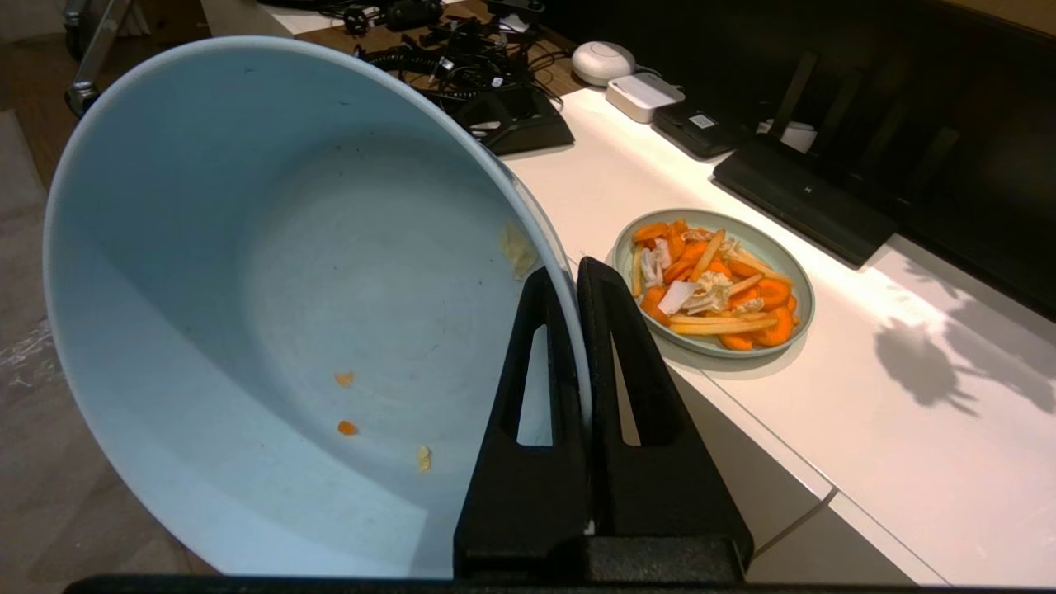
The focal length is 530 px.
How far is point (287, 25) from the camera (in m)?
0.907
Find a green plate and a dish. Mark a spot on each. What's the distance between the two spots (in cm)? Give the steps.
Green plate: at (756, 242), depth ≈ 57.0 cm
Dish: at (735, 322), depth ≈ 47.7 cm
Offset in the image plane ≈ 10.3 cm
Depth offset = 57.0 − 47.7 = 9.3 cm
Straight-line distance = √(offset in the image plane² + depth offset²) = √(10.3² + 9.3²) = 13.9 cm
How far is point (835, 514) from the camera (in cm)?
40.3
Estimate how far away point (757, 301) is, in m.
0.491
